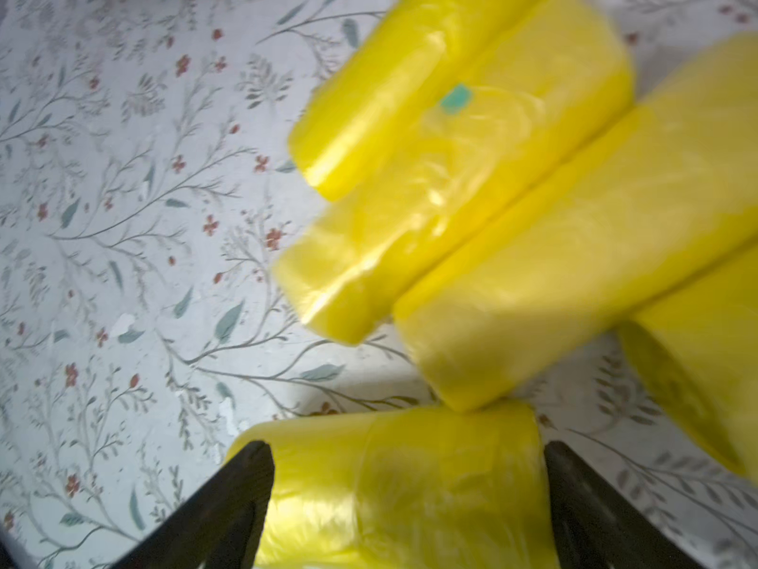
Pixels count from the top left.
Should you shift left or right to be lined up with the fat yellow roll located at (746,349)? right
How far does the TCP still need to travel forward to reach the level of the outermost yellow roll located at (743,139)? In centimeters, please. 2.7cm
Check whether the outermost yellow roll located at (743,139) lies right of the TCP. yes
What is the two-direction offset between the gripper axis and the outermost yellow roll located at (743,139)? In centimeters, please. right by 8.7cm, then up by 8.1cm
